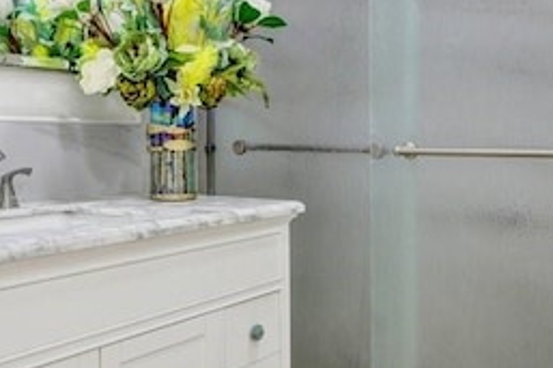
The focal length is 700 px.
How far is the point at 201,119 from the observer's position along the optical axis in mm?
2279

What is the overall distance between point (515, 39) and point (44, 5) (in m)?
1.13

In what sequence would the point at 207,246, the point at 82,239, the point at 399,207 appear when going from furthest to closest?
1. the point at 399,207
2. the point at 207,246
3. the point at 82,239

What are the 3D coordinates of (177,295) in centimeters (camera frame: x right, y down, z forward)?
(-19, 22, 150)

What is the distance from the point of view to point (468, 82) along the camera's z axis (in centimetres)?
175

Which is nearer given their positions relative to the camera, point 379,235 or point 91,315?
point 91,315

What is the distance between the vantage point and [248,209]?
1639 mm

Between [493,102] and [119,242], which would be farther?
[493,102]

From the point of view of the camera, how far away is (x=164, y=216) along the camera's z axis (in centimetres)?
153

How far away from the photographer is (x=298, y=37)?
2.09 m

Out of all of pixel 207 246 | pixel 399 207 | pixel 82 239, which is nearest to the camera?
pixel 82 239

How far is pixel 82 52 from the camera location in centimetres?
173

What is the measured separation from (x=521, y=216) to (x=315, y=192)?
65 centimetres

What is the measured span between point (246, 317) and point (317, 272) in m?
0.48

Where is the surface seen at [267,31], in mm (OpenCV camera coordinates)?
(-18, -469, 2159)

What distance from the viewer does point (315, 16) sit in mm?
2050

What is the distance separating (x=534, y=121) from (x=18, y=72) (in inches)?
49.1

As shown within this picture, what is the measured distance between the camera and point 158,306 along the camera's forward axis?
1.46 metres

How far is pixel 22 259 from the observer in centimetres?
122

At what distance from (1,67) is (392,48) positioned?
95 cm

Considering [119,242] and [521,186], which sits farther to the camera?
[521,186]

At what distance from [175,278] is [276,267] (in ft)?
1.05

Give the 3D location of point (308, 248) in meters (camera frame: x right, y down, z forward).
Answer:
(0.11, 0.19, 2.11)
